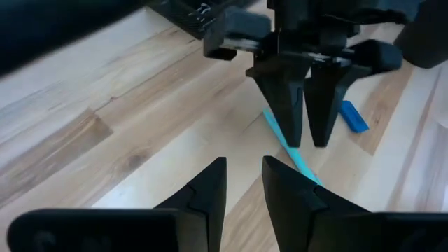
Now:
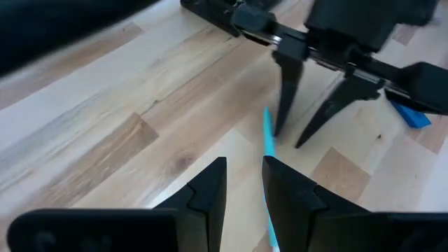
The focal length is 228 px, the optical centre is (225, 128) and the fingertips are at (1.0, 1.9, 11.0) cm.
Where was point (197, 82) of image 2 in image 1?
[158, 80]
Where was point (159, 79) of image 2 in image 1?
[118, 75]
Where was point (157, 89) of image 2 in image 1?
[115, 85]
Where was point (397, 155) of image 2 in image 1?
[340, 156]
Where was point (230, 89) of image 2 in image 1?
[190, 89]
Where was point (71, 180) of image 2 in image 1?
[11, 176]
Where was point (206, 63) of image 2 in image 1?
[167, 62]
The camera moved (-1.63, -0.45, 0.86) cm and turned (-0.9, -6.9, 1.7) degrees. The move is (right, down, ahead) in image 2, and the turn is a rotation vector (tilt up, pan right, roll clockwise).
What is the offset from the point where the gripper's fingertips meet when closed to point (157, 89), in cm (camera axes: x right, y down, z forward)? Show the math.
Match in image 1: (115, 85)
Lens distortion: small, but the parallax is too slight for a reliable depth
Estimated depth: about 25.2 cm
Right of the camera = (x - centre x) * depth / focal length = (157 - 225) * 25.2 / 228 = -7.5 cm
Down from the camera = (y - centre y) * depth / focal length = (89 - 128) * 25.2 / 228 = -4.3 cm
Offset = (right, down, depth) - fingertips = (-7.5, -4.3, 25.2) - (1.0, 1.9, 11.0) = (-8.5, -6.2, 14.2) cm
Between the fingers? no
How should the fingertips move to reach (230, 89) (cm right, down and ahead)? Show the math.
Match in image 1: (190, 89)
Lens distortion: small
Corrected for the turn = (190, 89) rotated by (0.9, 6.9, -1.7) degrees = (216, 86)
Disparity in x = 216 - 230 = -14 px
Pixels from centre = 216 - 225 = -9 px
Depth = (focal length * move right - pixels from centre * move ahead) / disparity = (228 * (-1.63) - (-9) * 0.86) / (-14) = (-371.64 - (-7.74)) / (-14) = -363.9 / (-14) = 26.0 cm
Right of the camera = (x - centre x) * depth / focal length = (230 - 225) * 26.0 / 228 = 0.6 cm
Down from the camera = (y - centre y) * depth / focal length = (89 - 128) * 26.0 / 228 = -4.4 cm
Offset = (right, down, depth) - fingertips = (0.6, -4.4, 26.0) - (1.0, 1.9, 11.0) = (-0.4, -6.3, 15.0) cm
Between the fingers? no
